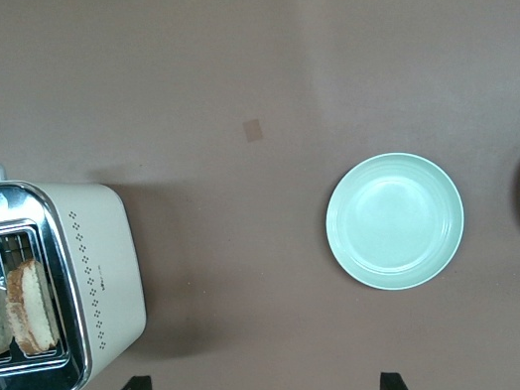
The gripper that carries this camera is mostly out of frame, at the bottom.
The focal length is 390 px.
vertical gripper-frame offset to the toaster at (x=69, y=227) in cm? Format: JSON Count down as positive.
Answer:
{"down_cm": -5.0}
Does pointing the jaws straight at the mint-green plate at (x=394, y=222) require an upward or a downward shift in the gripper camera image? Format: JSON
Answer:
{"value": "up"}
How far must the jaws travel forward to reach the level of the bread slice at (x=30, y=310) in cm? Format: JSON
Answer:
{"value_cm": 23.7}
